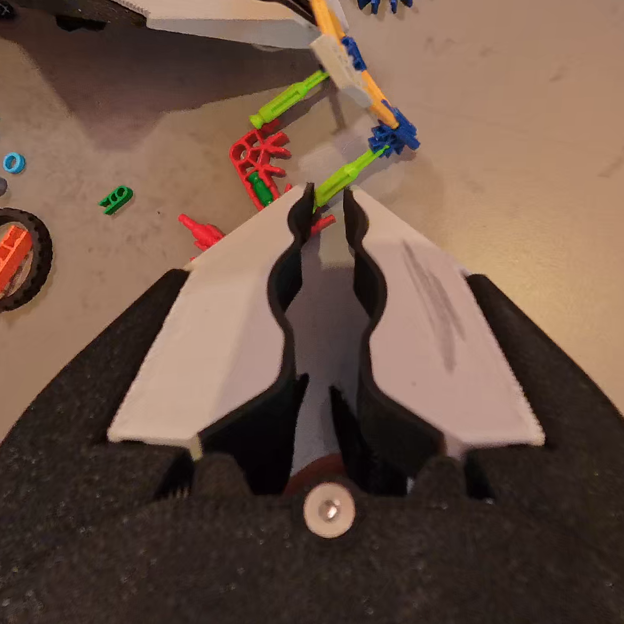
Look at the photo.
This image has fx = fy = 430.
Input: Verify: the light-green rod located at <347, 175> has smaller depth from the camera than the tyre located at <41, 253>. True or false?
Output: true
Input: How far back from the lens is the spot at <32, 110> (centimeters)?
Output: In camera coordinates, the spot at <32, 110> has a depth of 20 centimeters.
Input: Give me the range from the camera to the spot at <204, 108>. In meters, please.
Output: The estimated depth of the spot at <204, 108> from the camera is 0.17 meters.
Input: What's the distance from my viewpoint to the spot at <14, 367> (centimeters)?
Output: The camera sees the spot at <14, 367> at a depth of 20 centimeters.
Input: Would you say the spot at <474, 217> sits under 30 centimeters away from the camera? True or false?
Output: true
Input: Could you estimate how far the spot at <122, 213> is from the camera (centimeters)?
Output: The distance between the lens and the spot at <122, 213> is 18 centimeters.
